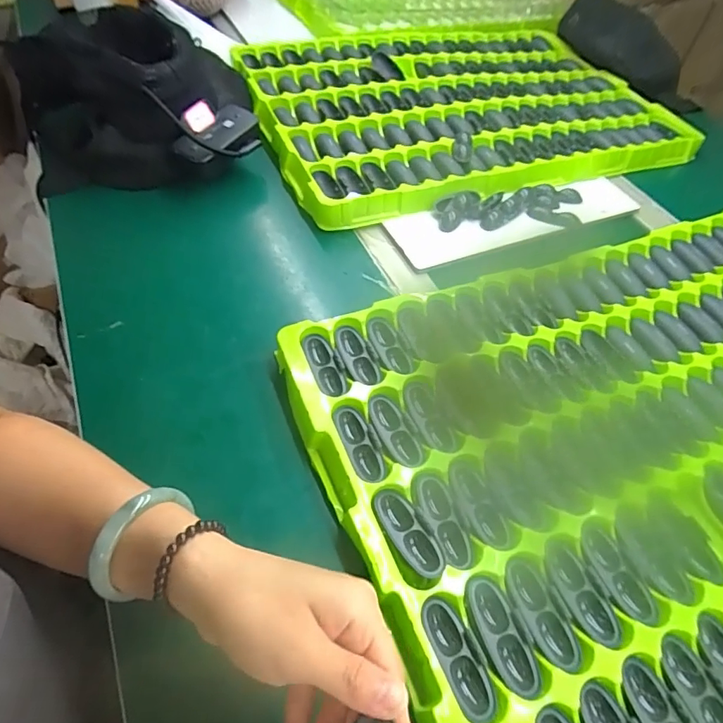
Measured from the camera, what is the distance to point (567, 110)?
705 millimetres

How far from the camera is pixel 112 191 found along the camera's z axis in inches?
21.87

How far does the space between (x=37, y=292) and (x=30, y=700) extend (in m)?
0.81

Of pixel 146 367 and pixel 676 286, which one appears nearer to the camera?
pixel 146 367

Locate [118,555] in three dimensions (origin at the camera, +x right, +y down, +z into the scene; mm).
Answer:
(-127, 101, 250)

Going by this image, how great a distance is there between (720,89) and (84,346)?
1.59m

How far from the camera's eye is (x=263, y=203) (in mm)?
555

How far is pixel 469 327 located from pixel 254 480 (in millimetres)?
230

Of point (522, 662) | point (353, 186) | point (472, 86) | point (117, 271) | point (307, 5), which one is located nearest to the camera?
point (522, 662)

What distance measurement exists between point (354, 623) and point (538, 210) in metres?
0.50

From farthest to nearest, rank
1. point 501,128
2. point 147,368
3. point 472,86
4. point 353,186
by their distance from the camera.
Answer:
point 472,86
point 501,128
point 353,186
point 147,368

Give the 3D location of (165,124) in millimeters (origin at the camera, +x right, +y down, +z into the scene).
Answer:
(-207, -250, 511)

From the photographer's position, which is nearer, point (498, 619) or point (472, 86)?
point (498, 619)

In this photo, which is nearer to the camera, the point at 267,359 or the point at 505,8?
the point at 267,359

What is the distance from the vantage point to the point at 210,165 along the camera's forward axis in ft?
1.72

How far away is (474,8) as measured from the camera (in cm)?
88.4

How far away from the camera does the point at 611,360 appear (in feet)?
1.44

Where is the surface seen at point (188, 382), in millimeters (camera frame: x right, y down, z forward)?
(-146, 18, 404)

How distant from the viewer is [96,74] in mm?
499

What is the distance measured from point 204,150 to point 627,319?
0.47 metres

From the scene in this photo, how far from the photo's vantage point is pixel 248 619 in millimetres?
212

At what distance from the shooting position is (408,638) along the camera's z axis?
0.952 ft

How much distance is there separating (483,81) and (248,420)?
63.1cm
